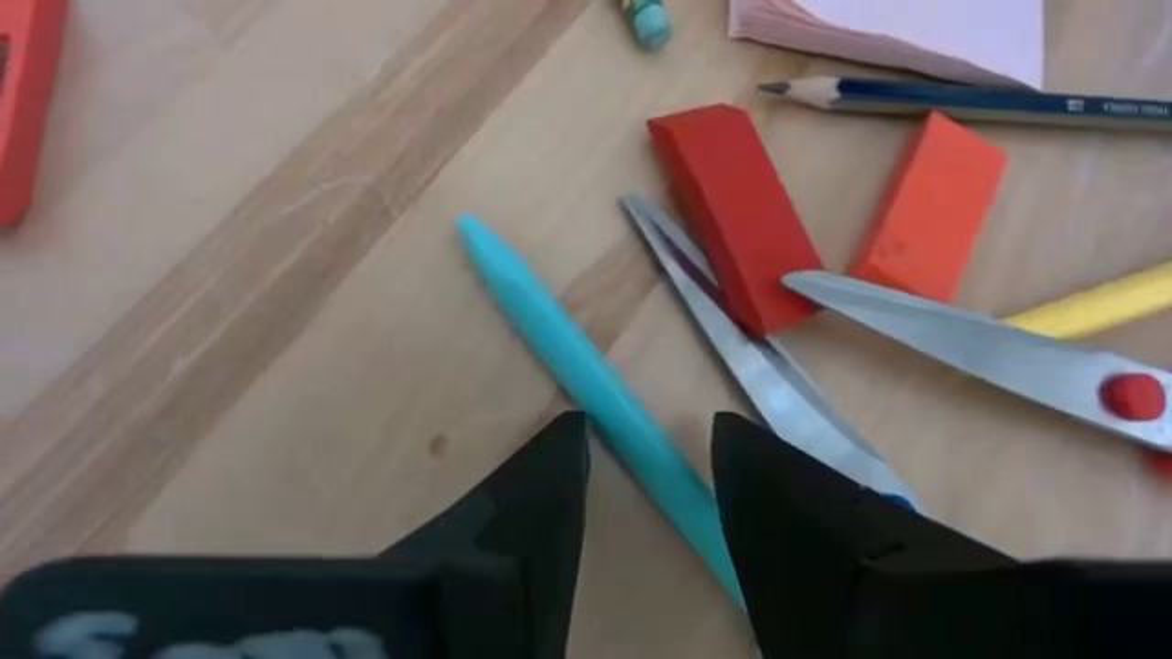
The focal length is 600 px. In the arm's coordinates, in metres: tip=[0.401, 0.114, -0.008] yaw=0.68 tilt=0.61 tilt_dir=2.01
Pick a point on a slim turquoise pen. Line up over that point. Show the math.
Slim turquoise pen: pixel (614, 403)
Going straight down, the gripper lands at: (646, 433)
Error right in the image: about -0.008 m
Error up in the image: about 0.005 m
Image right, in the arm's axes = (cos(yaw), sin(yaw)) = (cos(0.68), sin(0.68)) = (0.778, 0.629)
Image up, in the arm's axes = (-sin(yaw), cos(yaw)) = (-0.629, 0.778)
Move = error right * image right + error up * image up = -0.008 * (0.778, 0.629) + 0.005 * (-0.629, 0.778) = (-0.009, -0.001) m
New position = tip + move = (0.401, 0.114) + (-0.009, -0.001) = (0.392, 0.113) m
Distance to move = sqrt((-0.009)^2 + (-0.001)^2) = 0.009 m
Already lined up (within 0.02 m)? 0.009 < 0.02, so yes
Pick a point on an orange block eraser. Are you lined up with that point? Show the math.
Orange block eraser: pixel (934, 207)
Going straight down, the gripper lands at: (646, 433)
Error right in the image: about 0.063 m
Error up in the image: about 0.048 m
Image right, in the arm's axes = (cos(yaw), sin(yaw)) = (cos(0.68), sin(0.68)) = (0.778, 0.629)
Image up, in the arm's axes = (-sin(yaw), cos(yaw)) = (-0.629, 0.778)
Move = error right * image right + error up * image up = 0.063 * (0.778, 0.629) + 0.048 * (-0.629, 0.778) = (0.019, 0.077) m
New position = tip + move = (0.401, 0.114) + (0.019, 0.077) = (0.420, 0.191) m
Distance to move = sqrt(0.019^2 + 0.077^2) = 0.079 m
Lined up (within 0.02 m)? 0.079 >= 0.02, so no
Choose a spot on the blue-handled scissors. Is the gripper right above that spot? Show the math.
Blue-handled scissors: pixel (751, 348)
Going straight down, the gripper lands at: (646, 433)
Error right in the image: about 0.021 m
Error up in the image: about 0.016 m
Image right, in the arm's axes = (cos(yaw), sin(yaw)) = (cos(0.68), sin(0.68)) = (0.778, 0.629)
Image up, in the arm's axes = (-sin(yaw), cos(yaw)) = (-0.629, 0.778)
Move = error right * image right + error up * image up = 0.021 * (0.778, 0.629) + 0.016 * (-0.629, 0.778) = (0.006, 0.026) m
New position = tip + move = (0.401, 0.114) + (0.006, 0.026) = (0.407, 0.140) m
Distance to move = sqrt(0.006^2 + 0.026^2) = 0.027 m
Lined up (within 0.02 m)? 0.027 >= 0.02, so no
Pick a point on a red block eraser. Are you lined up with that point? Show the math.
Red block eraser: pixel (737, 209)
Going straight down, the gripper lands at: (646, 433)
Error right in the image: about 0.016 m
Error up in the image: about 0.042 m
Image right, in the arm's axes = (cos(yaw), sin(yaw)) = (cos(0.68), sin(0.68)) = (0.778, 0.629)
Image up, in the arm's axes = (-sin(yaw), cos(yaw)) = (-0.629, 0.778)
Move = error right * image right + error up * image up = 0.016 * (0.778, 0.629) + 0.042 * (-0.629, 0.778) = (-0.014, 0.043) m
New position = tip + move = (0.401, 0.114) + (-0.014, 0.043) = (0.387, 0.157) m
Distance to move = sqrt((-0.014)^2 + 0.043^2) = 0.045 m
Lined up (within 0.02 m)? 0.045 >= 0.02, so no
